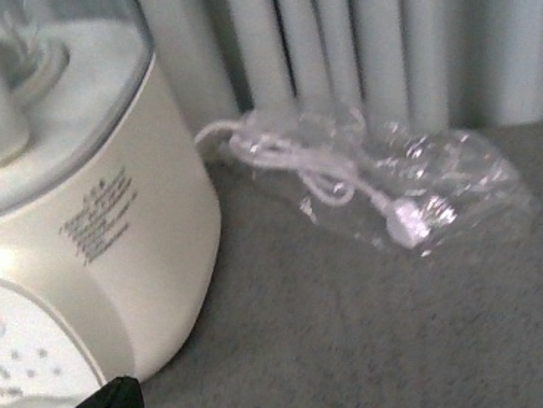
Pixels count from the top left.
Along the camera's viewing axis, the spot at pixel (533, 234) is 40.6 cm out.
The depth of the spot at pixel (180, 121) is 39.7 cm.
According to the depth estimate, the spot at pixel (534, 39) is 46.2 cm from the camera.
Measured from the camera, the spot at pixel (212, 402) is 36.1 cm away.
